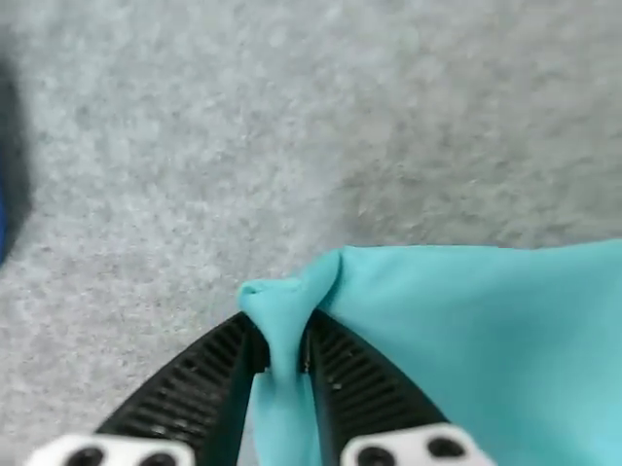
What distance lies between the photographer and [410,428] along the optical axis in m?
0.081

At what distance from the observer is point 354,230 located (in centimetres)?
17.8

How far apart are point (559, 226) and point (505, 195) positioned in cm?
2.7

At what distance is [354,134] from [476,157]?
0.161 ft

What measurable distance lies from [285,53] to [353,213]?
0.215ft

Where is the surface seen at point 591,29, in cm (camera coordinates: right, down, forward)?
(10.5, -7.6, 16.6)

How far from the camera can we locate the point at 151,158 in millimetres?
166

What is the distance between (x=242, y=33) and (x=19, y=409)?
18.0 centimetres

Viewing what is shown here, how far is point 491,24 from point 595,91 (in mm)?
50

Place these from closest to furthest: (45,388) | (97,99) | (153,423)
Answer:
(153,423) → (97,99) → (45,388)

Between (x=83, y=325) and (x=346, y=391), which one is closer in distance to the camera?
(x=346, y=391)

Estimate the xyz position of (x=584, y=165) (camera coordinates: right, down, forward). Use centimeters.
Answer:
(10.9, -2.7, 18.0)

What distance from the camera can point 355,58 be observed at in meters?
0.162

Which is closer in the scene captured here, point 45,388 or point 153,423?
point 153,423

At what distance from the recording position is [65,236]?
6.71 inches

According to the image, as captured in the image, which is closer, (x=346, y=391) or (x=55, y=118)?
(x=346, y=391)

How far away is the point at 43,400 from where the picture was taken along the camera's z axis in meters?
0.186

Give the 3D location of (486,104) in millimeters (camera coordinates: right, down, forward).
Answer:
(67, -49, 170)

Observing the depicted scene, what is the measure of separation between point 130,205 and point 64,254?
33 mm

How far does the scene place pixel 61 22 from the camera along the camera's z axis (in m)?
0.152

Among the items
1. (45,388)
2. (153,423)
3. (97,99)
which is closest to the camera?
(153,423)

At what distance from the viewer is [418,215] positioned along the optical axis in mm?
179

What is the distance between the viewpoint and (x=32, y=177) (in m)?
0.164
